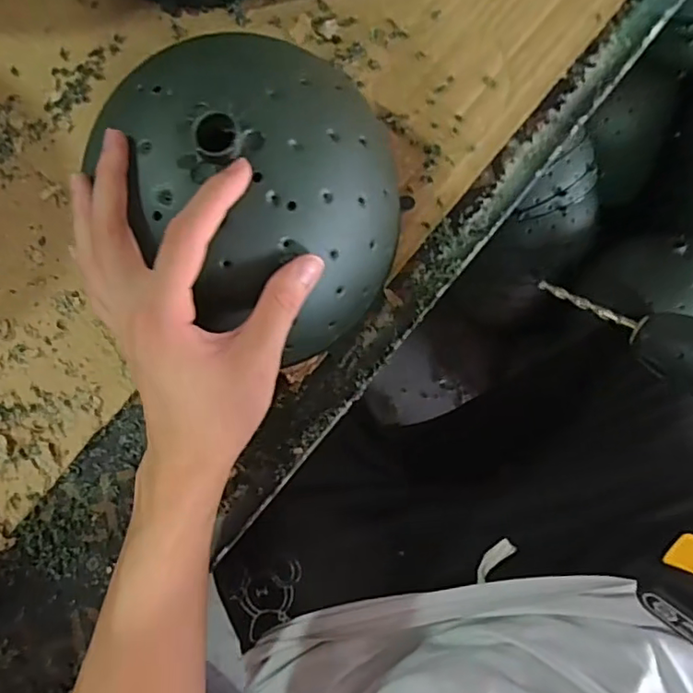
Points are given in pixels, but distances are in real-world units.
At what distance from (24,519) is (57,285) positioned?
15.7 centimetres

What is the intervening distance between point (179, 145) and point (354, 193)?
94mm

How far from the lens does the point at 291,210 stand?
29.5 centimetres

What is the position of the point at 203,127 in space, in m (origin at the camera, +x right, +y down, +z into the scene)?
(-0.070, -0.106, 0.280)

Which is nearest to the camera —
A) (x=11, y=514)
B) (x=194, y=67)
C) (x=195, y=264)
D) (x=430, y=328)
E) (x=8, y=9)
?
(x=195, y=264)

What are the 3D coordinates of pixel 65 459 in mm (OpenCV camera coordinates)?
(-185, 74, 363)

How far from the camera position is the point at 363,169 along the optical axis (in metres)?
0.32

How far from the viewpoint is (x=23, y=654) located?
351 millimetres

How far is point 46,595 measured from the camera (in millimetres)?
356

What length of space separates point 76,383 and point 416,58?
321 millimetres

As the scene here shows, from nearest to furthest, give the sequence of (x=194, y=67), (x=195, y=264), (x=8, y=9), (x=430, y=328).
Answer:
(x=195, y=264) < (x=194, y=67) < (x=8, y=9) < (x=430, y=328)

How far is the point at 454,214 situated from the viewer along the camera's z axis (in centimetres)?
39.9

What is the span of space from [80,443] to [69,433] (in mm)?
10

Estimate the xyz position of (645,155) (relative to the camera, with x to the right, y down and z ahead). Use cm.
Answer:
(45.3, -28.9, 92.1)

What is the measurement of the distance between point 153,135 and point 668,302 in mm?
679

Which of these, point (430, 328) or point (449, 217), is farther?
point (430, 328)

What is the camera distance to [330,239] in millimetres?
311

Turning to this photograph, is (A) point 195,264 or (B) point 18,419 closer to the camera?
(A) point 195,264

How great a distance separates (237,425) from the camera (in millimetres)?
285

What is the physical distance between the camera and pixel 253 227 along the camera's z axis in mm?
292

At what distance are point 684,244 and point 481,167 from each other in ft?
1.62

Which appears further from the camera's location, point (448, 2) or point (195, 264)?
point (448, 2)

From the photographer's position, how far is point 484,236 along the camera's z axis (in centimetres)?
39.5
